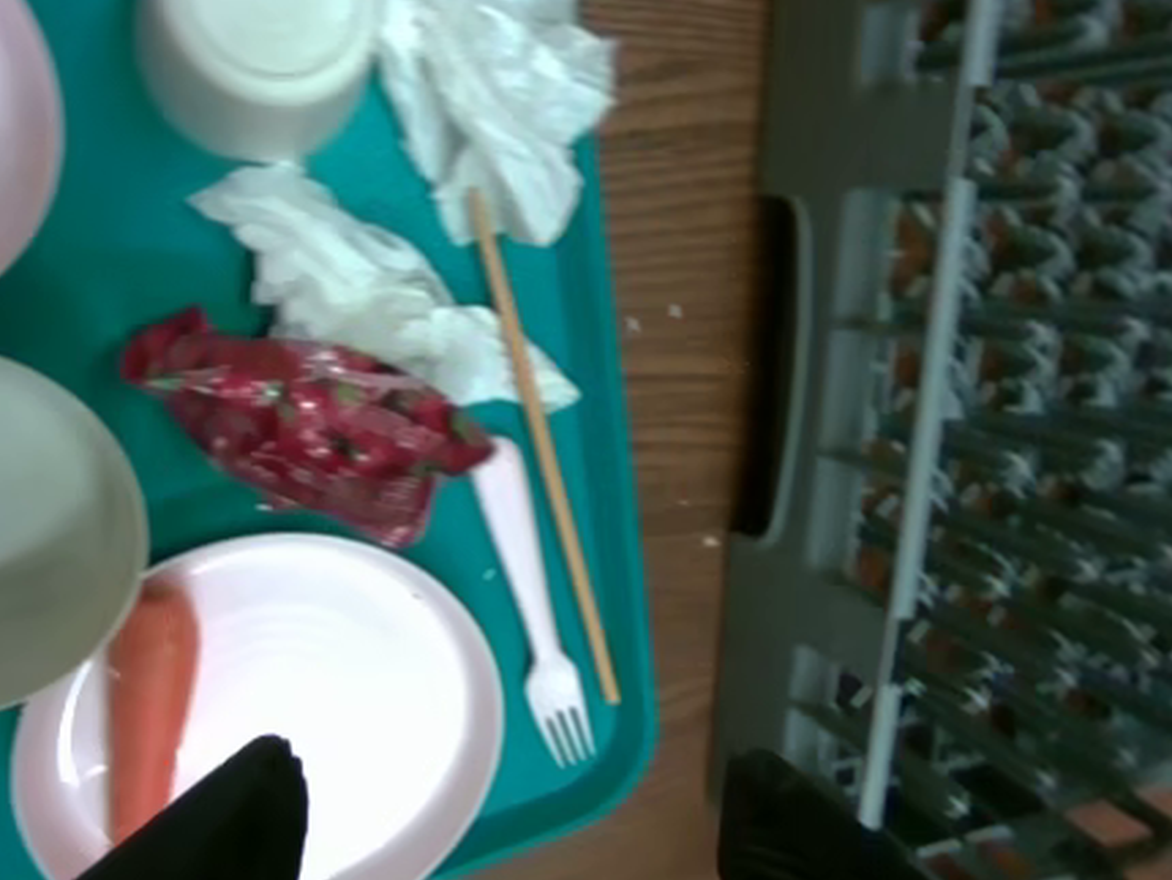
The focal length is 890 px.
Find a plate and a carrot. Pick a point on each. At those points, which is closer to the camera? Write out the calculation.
Plate: at (344, 660), depth ≈ 36.7 cm
Carrot: at (151, 655), depth ≈ 31.5 cm
Depths: 31.5 < 36.7
Closer: carrot
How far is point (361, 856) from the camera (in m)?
0.39
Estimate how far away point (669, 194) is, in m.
0.37
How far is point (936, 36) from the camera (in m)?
0.30
